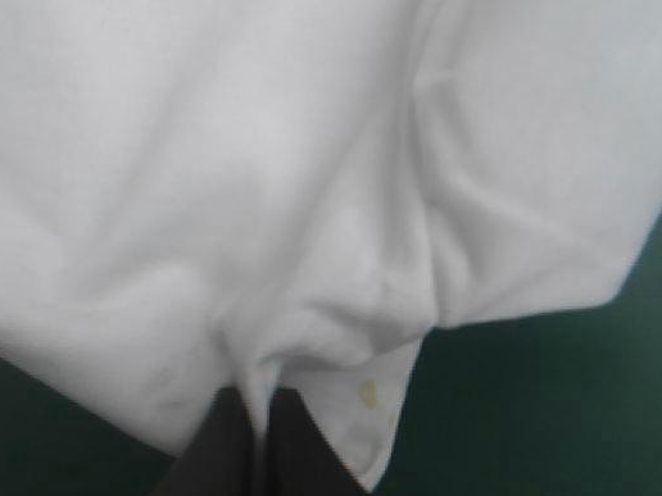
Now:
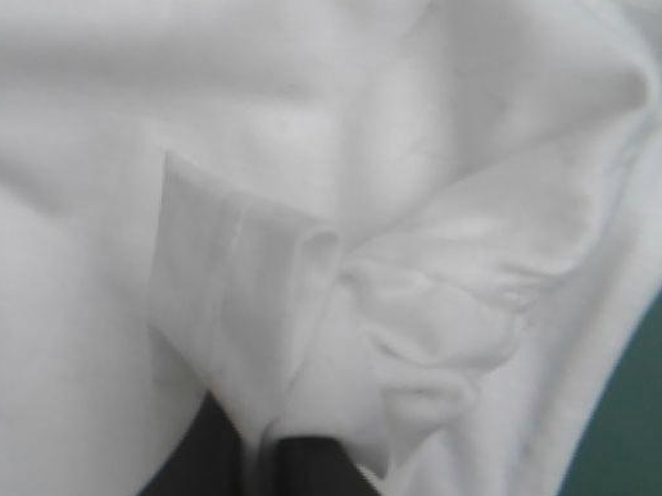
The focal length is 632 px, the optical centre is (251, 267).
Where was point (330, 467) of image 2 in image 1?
on the gripper
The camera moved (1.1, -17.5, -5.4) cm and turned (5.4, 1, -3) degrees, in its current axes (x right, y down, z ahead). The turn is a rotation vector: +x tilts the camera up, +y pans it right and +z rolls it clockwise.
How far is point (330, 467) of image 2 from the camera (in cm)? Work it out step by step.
Match in image 1: it moves with the camera, so can't triangulate
Estimated depth ≈ 8.9 cm
